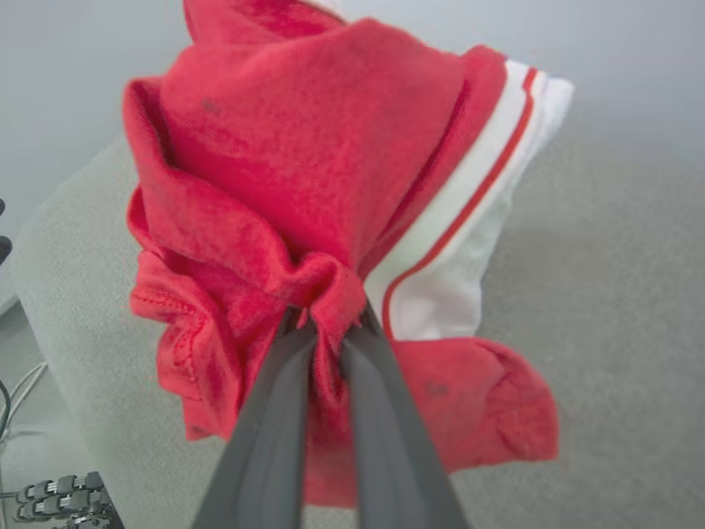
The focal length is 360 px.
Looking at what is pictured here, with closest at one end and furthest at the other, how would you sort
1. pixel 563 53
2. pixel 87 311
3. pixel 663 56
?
pixel 87 311 → pixel 663 56 → pixel 563 53

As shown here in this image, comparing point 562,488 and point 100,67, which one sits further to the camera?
point 100,67

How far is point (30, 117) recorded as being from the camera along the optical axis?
589mm

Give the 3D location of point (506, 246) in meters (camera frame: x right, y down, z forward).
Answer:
(0.119, -0.014, 0.287)

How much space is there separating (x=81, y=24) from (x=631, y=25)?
84.0 centimetres

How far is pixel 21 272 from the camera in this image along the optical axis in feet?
1.257

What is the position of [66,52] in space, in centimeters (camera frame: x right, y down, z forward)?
(-53.0, -39.4, 59.8)

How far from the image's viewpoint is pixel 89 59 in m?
0.630

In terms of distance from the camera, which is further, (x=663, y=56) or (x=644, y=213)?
(x=663, y=56)

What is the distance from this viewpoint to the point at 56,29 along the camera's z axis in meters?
0.573

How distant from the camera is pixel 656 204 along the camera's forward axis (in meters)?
0.301

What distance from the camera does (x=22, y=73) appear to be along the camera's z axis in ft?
1.826

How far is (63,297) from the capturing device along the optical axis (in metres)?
0.343

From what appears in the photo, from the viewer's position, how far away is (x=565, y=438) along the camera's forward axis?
0.712ft

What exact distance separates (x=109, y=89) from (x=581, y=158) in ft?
2.726

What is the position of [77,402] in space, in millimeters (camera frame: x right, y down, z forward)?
(-242, 123, 291)

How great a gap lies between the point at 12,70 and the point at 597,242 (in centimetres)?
86.0

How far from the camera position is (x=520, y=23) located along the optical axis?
44.1cm

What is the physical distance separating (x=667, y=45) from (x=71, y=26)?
34.76 inches

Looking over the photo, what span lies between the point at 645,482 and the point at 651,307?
0.112 metres

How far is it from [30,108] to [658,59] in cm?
93.7

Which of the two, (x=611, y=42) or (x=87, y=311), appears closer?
(x=87, y=311)

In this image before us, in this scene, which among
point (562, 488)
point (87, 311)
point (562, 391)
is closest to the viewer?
point (562, 488)
